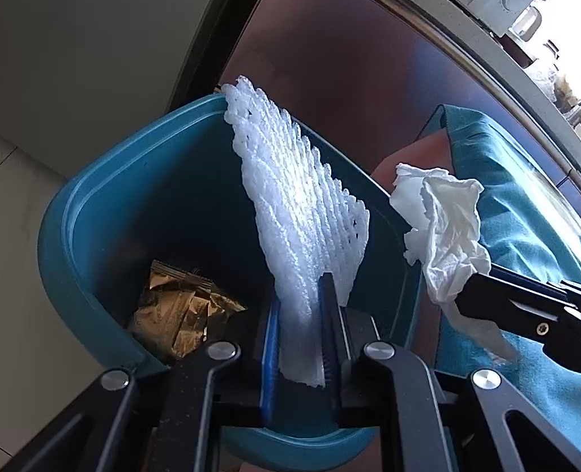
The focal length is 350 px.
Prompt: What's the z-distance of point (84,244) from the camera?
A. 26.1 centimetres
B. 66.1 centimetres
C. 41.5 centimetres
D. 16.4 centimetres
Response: D

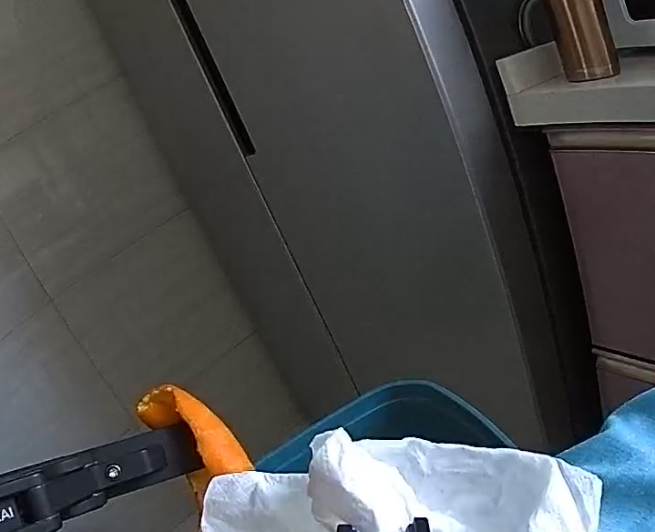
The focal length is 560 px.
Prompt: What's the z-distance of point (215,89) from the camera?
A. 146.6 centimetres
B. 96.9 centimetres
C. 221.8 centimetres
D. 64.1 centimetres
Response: B

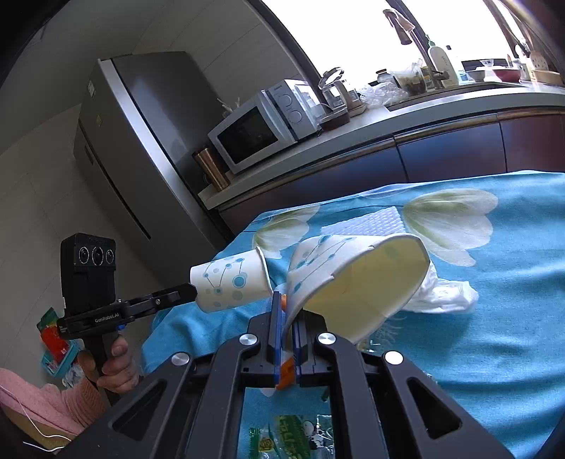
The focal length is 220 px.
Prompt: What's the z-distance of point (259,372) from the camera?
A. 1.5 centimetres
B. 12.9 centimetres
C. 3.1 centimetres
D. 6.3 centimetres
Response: D

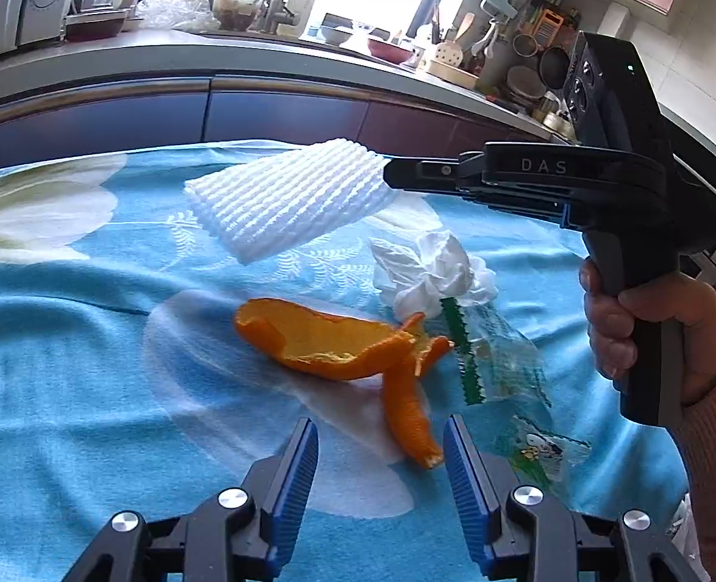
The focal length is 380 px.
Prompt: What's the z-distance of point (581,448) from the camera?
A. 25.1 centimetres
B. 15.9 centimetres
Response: B

